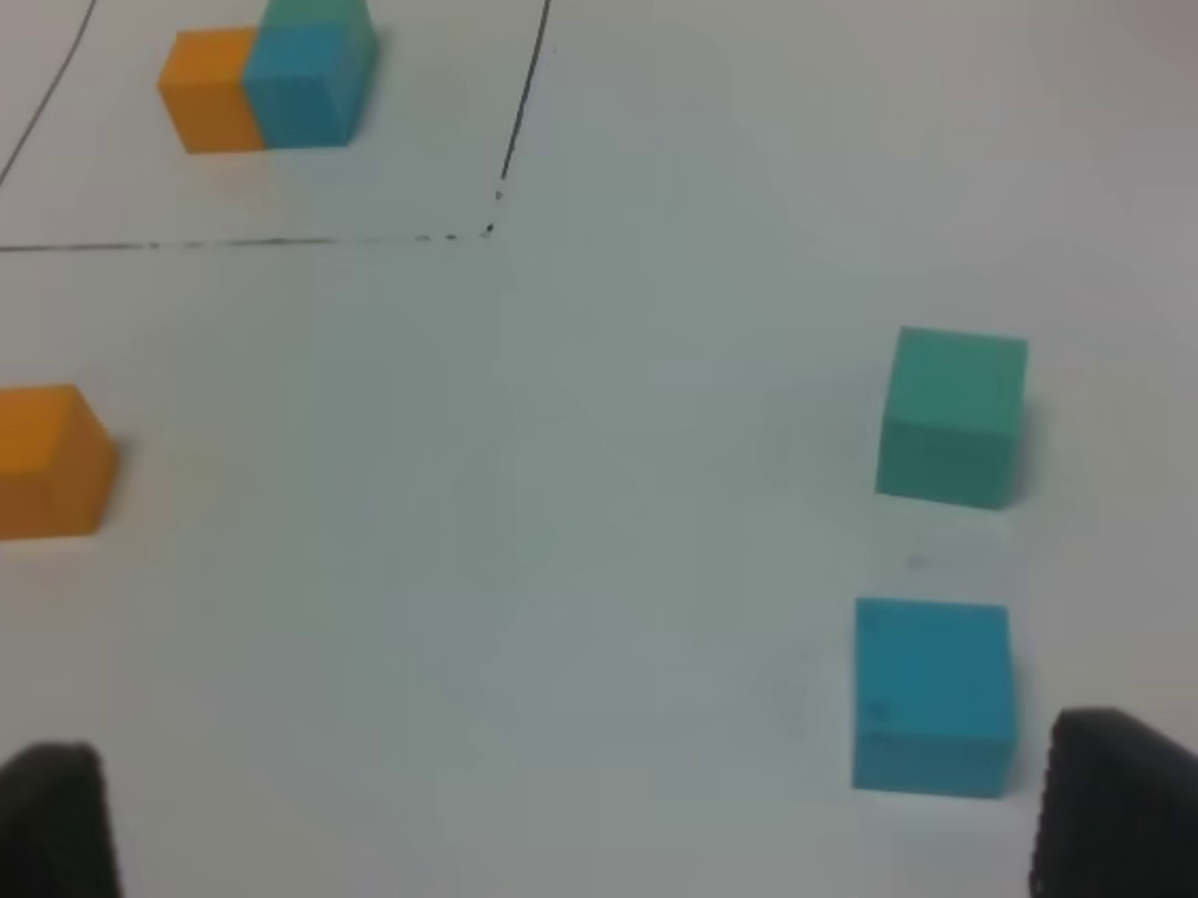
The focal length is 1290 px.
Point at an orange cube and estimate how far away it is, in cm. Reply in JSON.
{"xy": [30, 464], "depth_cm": 42.7}
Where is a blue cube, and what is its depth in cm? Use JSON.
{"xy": [933, 696], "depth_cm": 33.5}
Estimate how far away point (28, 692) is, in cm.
41.5
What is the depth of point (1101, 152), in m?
0.51
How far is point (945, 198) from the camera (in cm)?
50.0
